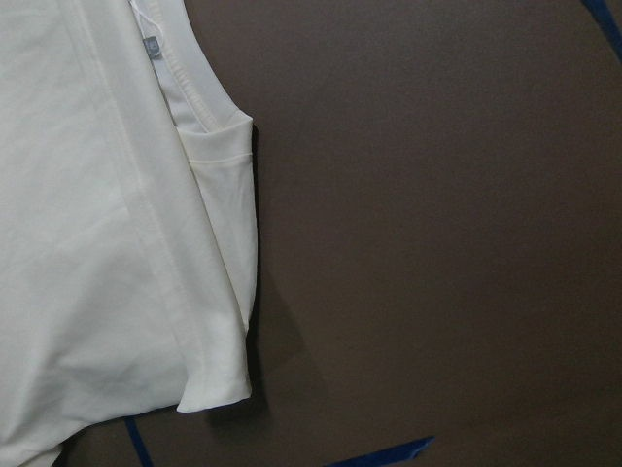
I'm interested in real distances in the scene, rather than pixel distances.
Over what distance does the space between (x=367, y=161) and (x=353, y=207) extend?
30mm

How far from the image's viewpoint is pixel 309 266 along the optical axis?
29.5cm

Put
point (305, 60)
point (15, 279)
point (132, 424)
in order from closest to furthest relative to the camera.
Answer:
point (305, 60) < point (132, 424) < point (15, 279)

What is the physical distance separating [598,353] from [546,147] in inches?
4.63

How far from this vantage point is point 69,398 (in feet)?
1.148

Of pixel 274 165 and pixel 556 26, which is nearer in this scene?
pixel 556 26

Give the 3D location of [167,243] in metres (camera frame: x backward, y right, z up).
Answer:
(-0.324, -0.104, -0.008)

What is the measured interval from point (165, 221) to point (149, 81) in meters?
0.101

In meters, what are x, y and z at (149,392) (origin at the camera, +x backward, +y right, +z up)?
(-0.332, -0.120, -0.118)

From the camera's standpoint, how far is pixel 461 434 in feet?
0.889

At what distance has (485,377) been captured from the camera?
266mm

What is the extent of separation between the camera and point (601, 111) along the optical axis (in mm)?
242

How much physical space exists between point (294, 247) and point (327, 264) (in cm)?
2.4

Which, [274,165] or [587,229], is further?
[274,165]

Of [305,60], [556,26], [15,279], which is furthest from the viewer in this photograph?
[15,279]

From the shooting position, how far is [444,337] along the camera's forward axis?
0.271 meters

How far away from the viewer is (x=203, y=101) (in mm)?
312

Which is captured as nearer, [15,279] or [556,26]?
[556,26]

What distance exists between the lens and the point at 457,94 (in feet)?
0.866

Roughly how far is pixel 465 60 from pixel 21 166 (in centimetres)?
34.2

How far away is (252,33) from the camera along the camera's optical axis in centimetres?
30.0

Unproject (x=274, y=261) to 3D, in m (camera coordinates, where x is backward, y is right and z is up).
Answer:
(-0.302, -0.025, -0.020)

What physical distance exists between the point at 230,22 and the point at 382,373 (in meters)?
0.252
